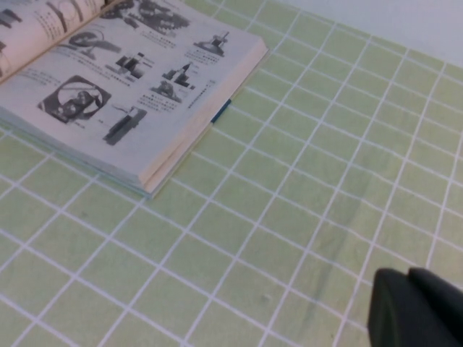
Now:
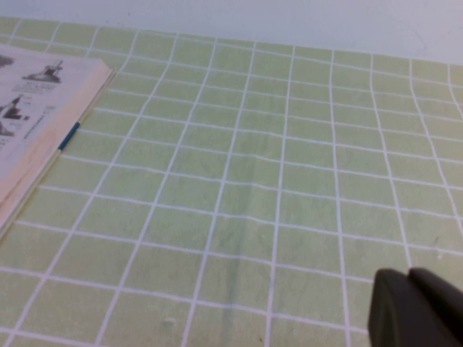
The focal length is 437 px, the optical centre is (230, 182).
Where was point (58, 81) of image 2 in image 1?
[222, 54]
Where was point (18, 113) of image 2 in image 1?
[186, 80]
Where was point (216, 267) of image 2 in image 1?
[312, 266]
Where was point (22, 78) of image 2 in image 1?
[193, 44]
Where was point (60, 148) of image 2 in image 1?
[212, 121]
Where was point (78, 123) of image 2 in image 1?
[230, 100]
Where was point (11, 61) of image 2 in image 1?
[186, 24]
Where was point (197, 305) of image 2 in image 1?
[289, 291]
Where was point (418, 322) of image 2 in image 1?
on the gripper
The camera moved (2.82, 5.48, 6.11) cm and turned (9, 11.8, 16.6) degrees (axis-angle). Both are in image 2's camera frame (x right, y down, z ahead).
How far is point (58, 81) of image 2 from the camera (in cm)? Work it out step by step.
Match in image 1: (222, 54)
Lens distortion: small
Without the rotation = (222, 54) rotated by (-9, -11.8, -16.6) degrees = (106, 143)
Shift in y = 143 − 81 = 62 px
Pixels from centre = 143 − 182 = -39 px
Depth = (focal length × move down − pixels from centre × move ahead) / shift = (437 × 5.48 − (-39) × 6.11) / 62 = (2394.76 − (-238.29)) / 62 = 2633.05 / 62 = 42.5 cm
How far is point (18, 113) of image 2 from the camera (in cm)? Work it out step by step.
Match in image 1: (186, 80)
Lens distortion: small
Without the rotation = (186, 80) rotated by (-9, -11.8, -16.6) degrees = (76, 177)
Shift in y = 177 − 113 = 64 px
Pixels from centre = 177 − 182 = -5 px
Depth = (focal length × move down − pixels from centre × move ahead) / shift = (437 × 5.48 − (-5) × 6.11) / 64 = (2394.76 − (-30.55)) / 64 = 2425.31 / 64 = 37.9 cm
